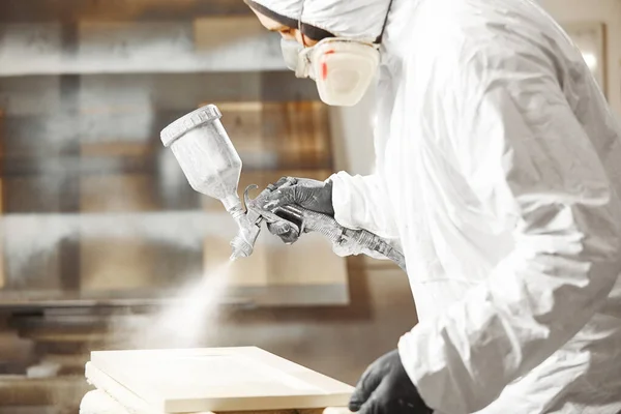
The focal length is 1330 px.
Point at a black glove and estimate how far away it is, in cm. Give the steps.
Location: (299, 198)
Edge pixels: (267, 225), (330, 181)
Apparent size = sqrt((330 - 267)**2 + (225 - 181)**2) = 77 px
True size ~ 12.0 cm
Distance = focal length * true size / apparent size = 1330 * 12.0 / 77 = 207.3 cm
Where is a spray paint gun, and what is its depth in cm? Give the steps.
Location: (224, 181)
Edge pixels: (161, 131), (404, 268)
Apparent size = sqrt((404 - 161)**2 + (268 - 131)**2) = 279 px
True size ~ 42.6 cm
Distance = focal length * true size / apparent size = 1330 * 42.6 / 279 = 203.1 cm
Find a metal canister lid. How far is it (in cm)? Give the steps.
Location: (188, 123)
Edge pixels: (160, 138), (216, 108)
Apparent size = sqrt((216 - 160)**2 + (138 - 108)**2) = 64 px
True size ~ 9.5 cm
Distance = focal length * true size / apparent size = 1330 * 9.5 / 64 = 197.4 cm
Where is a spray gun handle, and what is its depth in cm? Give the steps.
Location: (338, 232)
Edge pixels: (276, 208), (404, 258)
Apparent size = sqrt((404 - 276)**2 + (258 - 208)**2) = 137 px
True size ~ 21.2 cm
Distance = focal length * true size / apparent size = 1330 * 21.2 / 137 = 205.8 cm
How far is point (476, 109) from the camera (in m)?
1.567
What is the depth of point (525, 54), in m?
1.591
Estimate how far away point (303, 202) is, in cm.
207.6
